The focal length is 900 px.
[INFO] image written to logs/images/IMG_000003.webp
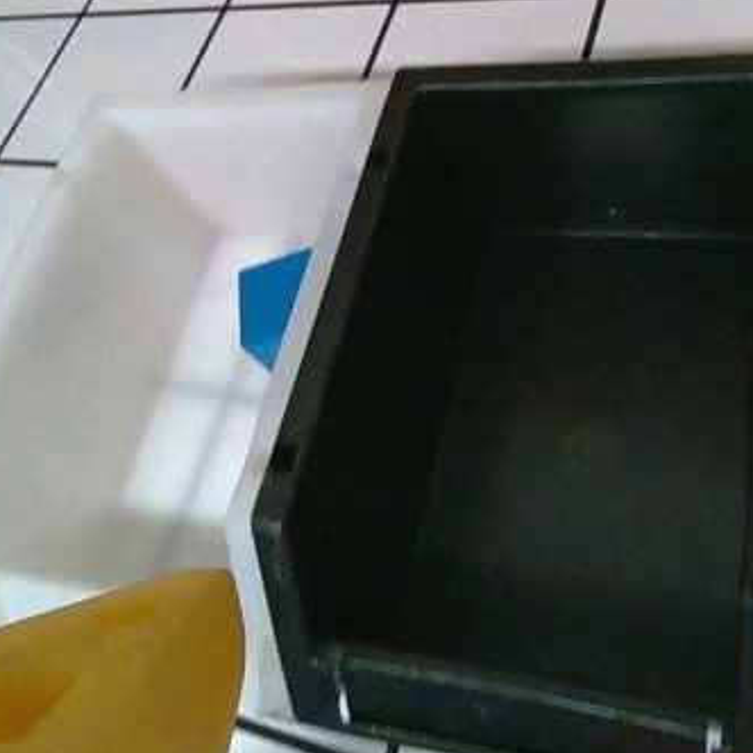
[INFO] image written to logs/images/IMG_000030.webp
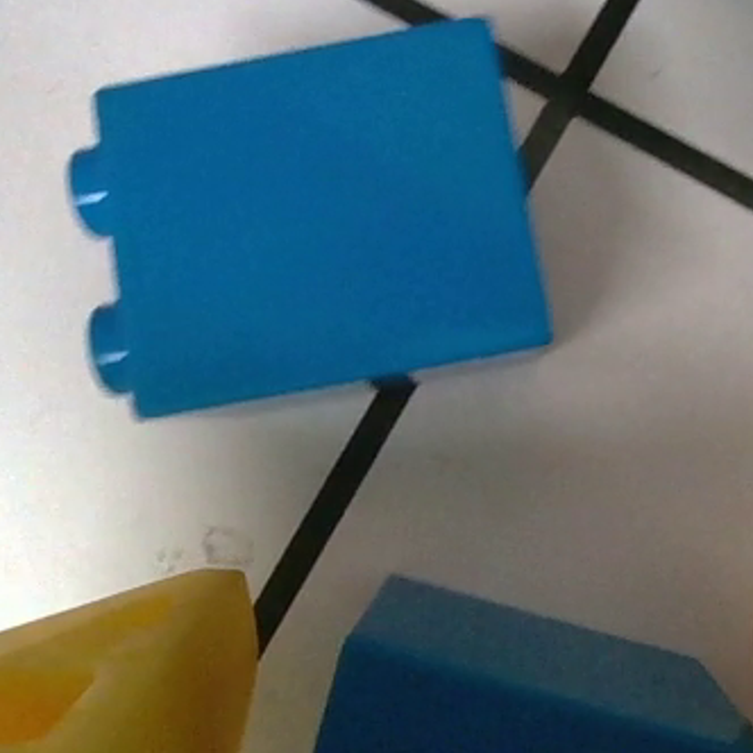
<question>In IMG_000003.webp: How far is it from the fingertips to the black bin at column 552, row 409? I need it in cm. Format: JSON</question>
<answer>{"value_cm": 19.2}</answer>
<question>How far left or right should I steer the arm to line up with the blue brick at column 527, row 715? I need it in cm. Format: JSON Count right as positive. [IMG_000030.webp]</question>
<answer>{"right_cm": 0.2}</answer>
